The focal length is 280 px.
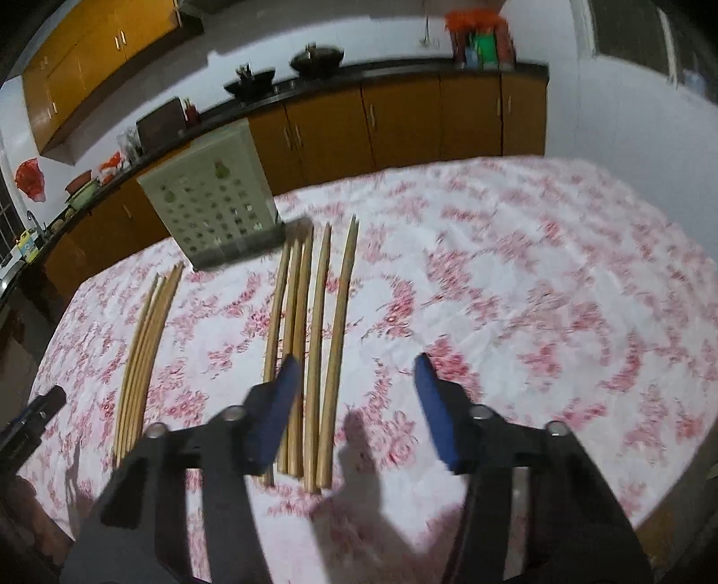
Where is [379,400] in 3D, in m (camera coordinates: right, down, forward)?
(0.014, 0.067, 0.164)

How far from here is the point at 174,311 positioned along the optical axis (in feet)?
0.877

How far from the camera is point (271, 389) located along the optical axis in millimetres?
94

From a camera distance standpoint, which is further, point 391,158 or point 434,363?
point 391,158

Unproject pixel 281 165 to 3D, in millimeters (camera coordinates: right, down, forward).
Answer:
(-402, -672, 1307)

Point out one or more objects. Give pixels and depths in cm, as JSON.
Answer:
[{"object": "kitchen counter", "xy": [404, 69], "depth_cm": 109.2}]

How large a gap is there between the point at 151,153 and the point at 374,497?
6.413 feet

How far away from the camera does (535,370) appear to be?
0.495ft

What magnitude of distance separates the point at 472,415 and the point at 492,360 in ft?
0.340

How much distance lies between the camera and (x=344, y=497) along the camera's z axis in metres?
0.125

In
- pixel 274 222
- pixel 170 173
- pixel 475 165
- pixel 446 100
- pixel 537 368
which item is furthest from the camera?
pixel 446 100

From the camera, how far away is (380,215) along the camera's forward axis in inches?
12.50

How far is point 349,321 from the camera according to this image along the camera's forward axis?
214 mm

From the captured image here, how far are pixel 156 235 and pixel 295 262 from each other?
1.736m

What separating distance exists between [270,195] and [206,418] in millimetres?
246

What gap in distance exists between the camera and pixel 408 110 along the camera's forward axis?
1176mm

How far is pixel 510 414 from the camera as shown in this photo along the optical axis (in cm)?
13.7

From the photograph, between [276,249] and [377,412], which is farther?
[276,249]
